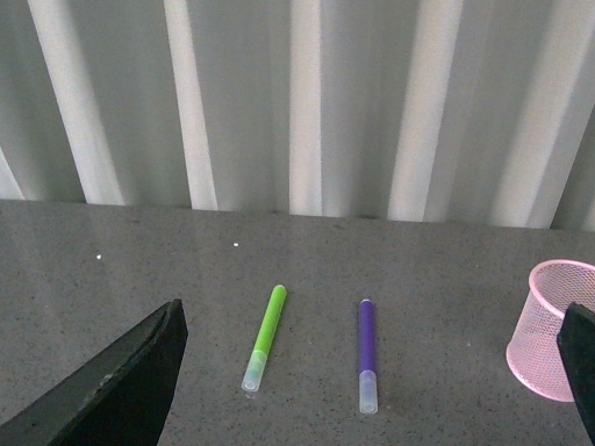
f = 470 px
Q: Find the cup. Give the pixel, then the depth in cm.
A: (x=538, y=343), 39.1 centimetres
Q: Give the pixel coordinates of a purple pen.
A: (x=367, y=352)
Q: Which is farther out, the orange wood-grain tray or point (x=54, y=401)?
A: Orange wood-grain tray not found.
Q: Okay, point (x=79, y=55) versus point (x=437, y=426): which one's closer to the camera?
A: Point (x=437, y=426).
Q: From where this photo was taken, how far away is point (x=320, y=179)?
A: 63.6 centimetres.
